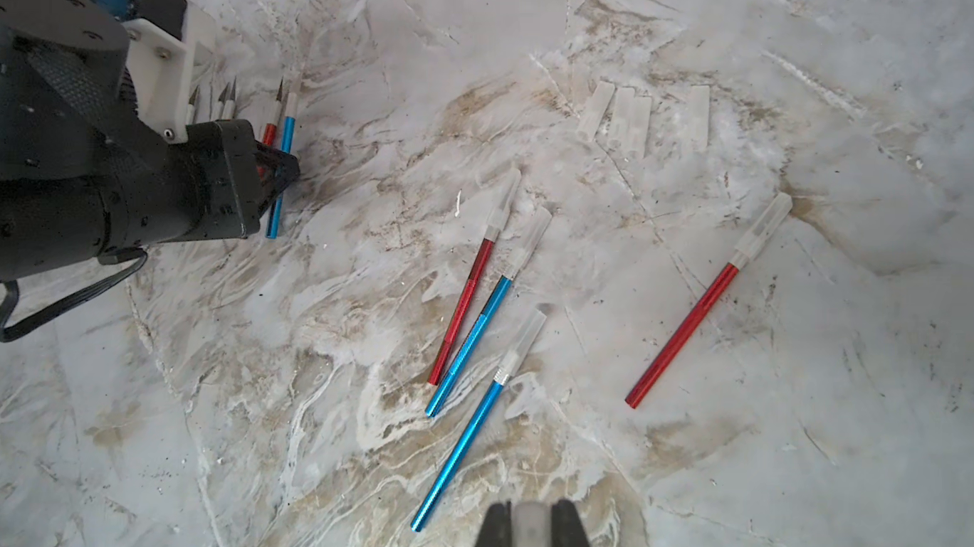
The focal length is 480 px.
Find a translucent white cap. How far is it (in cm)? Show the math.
Pixel: (752, 242)
Edge pixels: (734, 265), (787, 196)
Apparent size = √((787 − 734)² + (265 − 196)²) = 87 px
Actual size ≈ 4.7 cm
Distance from the camera = focal length × actual size / apparent size = 480 × 4.7 / 87 = 25.9 cm
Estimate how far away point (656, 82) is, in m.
0.321
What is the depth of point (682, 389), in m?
0.267
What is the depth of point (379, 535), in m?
0.294
